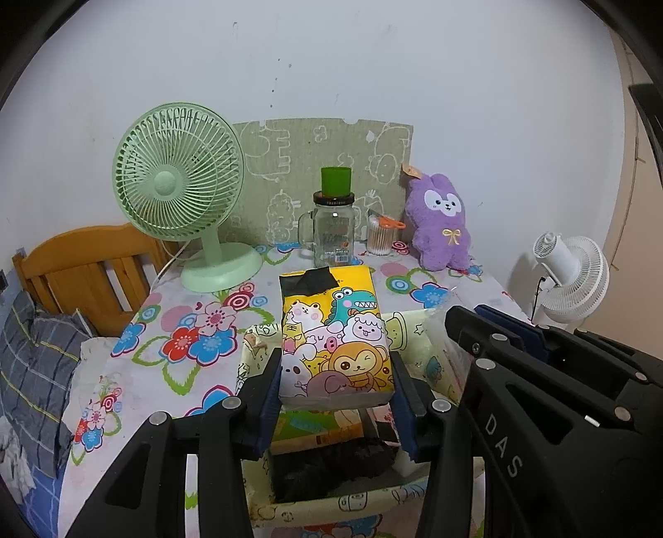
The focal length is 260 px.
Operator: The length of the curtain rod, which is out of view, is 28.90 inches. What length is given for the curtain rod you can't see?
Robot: 28.90 inches
Operator: Could you tell me how far apart the pale cartoon-printed storage box @ column 255, row 344 and the yellow cartoon-animal tissue pack @ column 336, row 344 really are, in cm?
Robot: About 11.8 centimetres
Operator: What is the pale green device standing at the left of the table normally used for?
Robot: Blowing air to cool people
Operator: Depth estimate for the pale cartoon-printed storage box @ column 255, row 344, please. Give it in cm.
Robot: About 20.4 centimetres
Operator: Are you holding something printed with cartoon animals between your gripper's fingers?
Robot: Yes, a pack printed with cartoon animals is between your gripper's fingers.
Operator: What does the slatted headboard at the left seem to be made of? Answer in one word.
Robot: Wood
